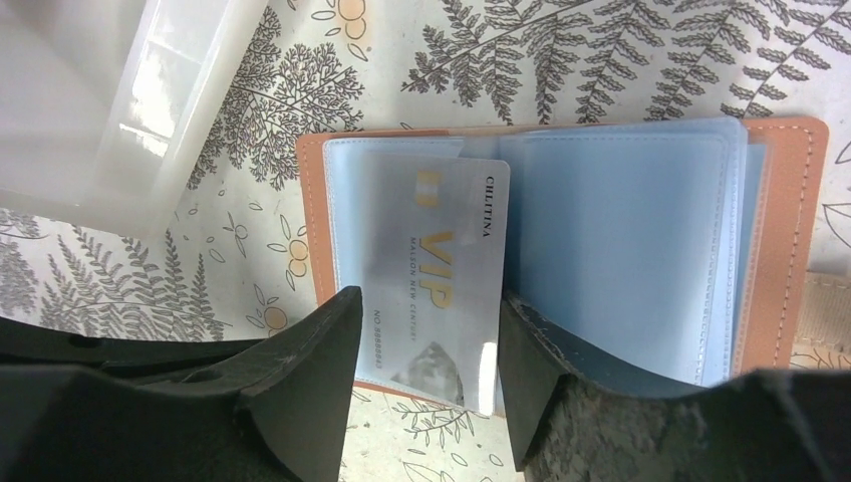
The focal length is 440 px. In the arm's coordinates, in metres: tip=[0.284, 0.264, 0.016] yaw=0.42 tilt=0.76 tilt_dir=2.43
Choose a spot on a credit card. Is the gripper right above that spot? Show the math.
Credit card: pixel (437, 261)
Where the gripper would land: (427, 299)
Offset right in the image: about 0.004 m
Offset up in the image: about 0.015 m
Image right, in the arm's axes = (cos(yaw), sin(yaw)) = (cos(0.42), sin(0.42)) = (0.913, 0.408)
Image up, in the arm's axes = (-sin(yaw), cos(yaw)) = (-0.408, 0.913)
Move = offset right * image right + offset up * image up = 0.004 * (0.913, 0.408) + 0.015 * (-0.408, 0.913) = (-0.002, 0.015) m
Goal = tip + move = (0.284, 0.264) + (-0.002, 0.015) = (0.282, 0.279) m
Length of the move = sqrt((-0.002)^2 + 0.015^2) = 0.015 m
Lined up (within 0.02 m)? 0.015 < 0.02, so yes
